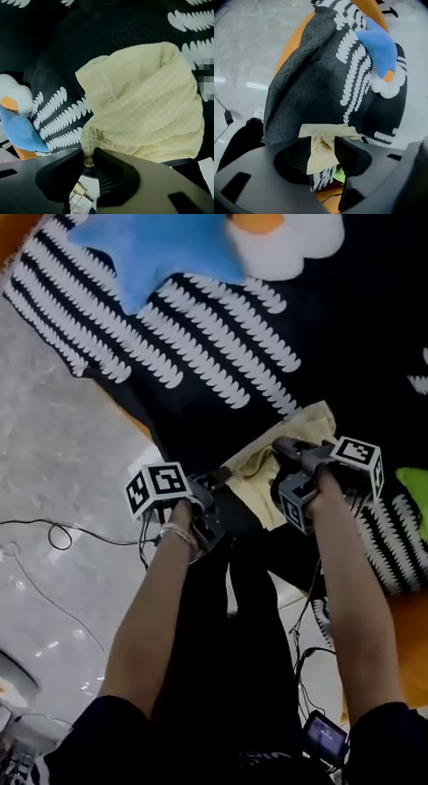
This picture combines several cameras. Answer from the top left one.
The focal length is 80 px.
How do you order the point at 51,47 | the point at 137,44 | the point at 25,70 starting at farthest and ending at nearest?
the point at 25,70 → the point at 51,47 → the point at 137,44

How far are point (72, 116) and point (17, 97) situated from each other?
27.9cm

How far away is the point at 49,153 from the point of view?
325 mm

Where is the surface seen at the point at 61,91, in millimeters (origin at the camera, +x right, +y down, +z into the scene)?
(-132, -48, 201)

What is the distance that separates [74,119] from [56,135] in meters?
0.128

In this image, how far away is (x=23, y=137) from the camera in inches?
8.32

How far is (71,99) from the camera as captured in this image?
19.9 centimetres

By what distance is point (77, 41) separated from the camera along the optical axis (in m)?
0.148

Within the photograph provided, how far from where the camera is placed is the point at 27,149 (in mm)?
233

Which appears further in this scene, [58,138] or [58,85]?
[58,138]

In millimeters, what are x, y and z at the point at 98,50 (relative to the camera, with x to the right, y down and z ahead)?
(-13, -117, 143)

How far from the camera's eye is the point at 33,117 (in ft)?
0.851

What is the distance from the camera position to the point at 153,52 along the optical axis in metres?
0.132

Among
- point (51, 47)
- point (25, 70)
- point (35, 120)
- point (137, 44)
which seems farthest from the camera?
point (35, 120)

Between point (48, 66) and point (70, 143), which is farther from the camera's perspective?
point (70, 143)

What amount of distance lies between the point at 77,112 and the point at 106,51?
16.3cm

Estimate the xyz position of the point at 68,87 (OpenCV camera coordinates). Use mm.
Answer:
(-105, -55, 193)

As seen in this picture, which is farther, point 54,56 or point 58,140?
point 58,140

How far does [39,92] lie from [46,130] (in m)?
0.159

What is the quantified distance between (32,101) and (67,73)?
22.3 centimetres

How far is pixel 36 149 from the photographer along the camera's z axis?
26.1cm

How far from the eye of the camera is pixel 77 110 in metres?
0.202

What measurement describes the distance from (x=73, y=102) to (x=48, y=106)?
0.119 metres
